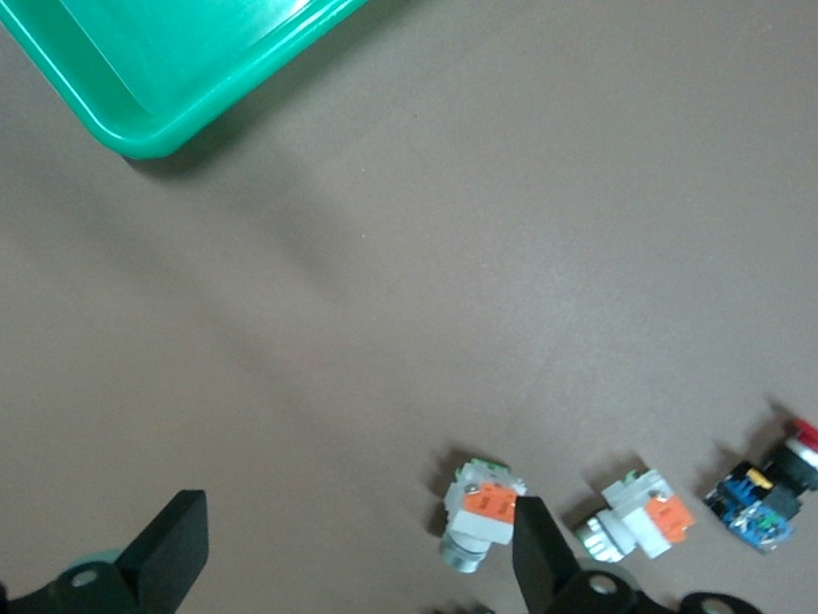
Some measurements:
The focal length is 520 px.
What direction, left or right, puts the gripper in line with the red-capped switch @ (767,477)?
right

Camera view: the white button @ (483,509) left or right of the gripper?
The white button @ (483,509)? right.

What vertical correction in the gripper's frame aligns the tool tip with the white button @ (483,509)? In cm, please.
Go 5.2 centimeters down.

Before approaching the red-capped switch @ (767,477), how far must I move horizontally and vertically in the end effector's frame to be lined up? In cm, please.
Shift 23.2 centimeters right and 3.9 centimeters down.

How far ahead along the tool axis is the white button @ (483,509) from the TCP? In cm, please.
About 12.7 centimeters.

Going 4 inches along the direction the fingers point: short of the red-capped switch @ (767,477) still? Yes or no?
yes

